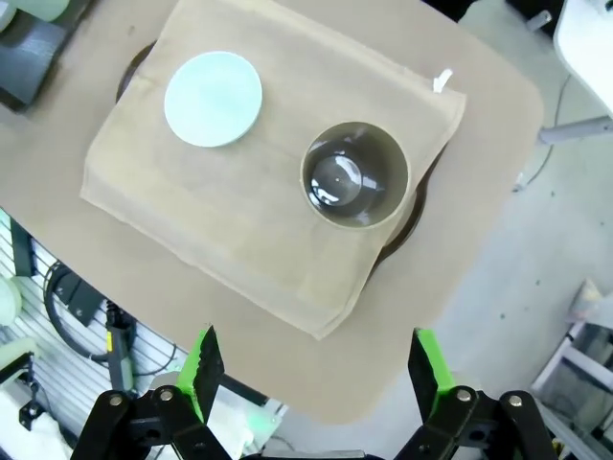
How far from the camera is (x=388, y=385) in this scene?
0.463 metres

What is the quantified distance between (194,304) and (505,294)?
140.1 centimetres

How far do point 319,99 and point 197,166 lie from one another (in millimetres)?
171

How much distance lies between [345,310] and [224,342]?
0.563ft

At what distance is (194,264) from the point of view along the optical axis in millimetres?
438

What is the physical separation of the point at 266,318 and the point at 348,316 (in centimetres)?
10.7

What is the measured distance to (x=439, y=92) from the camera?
405 mm

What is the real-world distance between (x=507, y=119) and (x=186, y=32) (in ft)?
1.475

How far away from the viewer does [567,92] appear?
1262 millimetres

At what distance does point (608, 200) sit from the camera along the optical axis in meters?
1.331

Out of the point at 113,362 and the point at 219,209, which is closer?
the point at 219,209

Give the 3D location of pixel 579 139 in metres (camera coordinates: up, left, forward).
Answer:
(0.486, -1.322, 1.297)

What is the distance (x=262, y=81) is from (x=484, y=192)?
0.320 metres

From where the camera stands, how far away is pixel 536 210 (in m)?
1.335

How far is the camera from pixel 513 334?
1.410 metres

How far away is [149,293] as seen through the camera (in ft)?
1.455

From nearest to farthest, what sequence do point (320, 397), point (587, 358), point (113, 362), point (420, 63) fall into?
1. point (420, 63)
2. point (320, 397)
3. point (113, 362)
4. point (587, 358)

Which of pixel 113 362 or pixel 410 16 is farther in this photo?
pixel 113 362

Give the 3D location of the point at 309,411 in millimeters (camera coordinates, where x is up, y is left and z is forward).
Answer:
(-254, 2, 468)

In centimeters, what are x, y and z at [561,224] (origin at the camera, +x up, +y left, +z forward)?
(6.4, -118.3, 134.4)

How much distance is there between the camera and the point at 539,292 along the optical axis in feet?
4.541

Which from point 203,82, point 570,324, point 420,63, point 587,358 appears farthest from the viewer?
point 570,324

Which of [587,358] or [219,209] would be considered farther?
[587,358]
